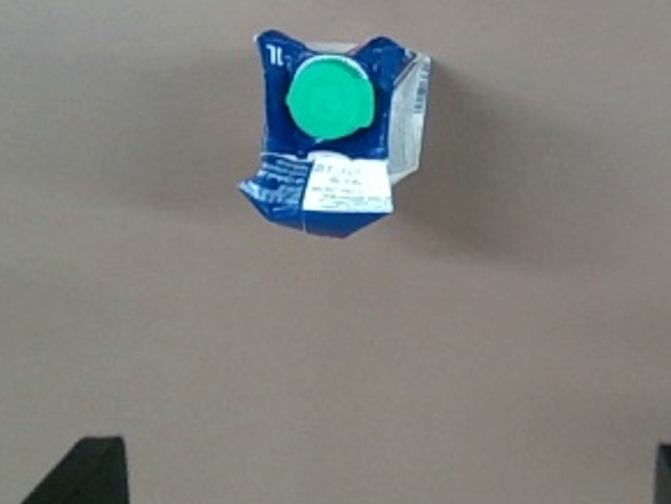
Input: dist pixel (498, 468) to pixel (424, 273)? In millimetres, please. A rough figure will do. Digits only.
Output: 134
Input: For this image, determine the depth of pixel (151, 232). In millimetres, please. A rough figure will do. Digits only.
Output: 579
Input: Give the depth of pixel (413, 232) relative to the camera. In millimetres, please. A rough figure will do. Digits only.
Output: 556
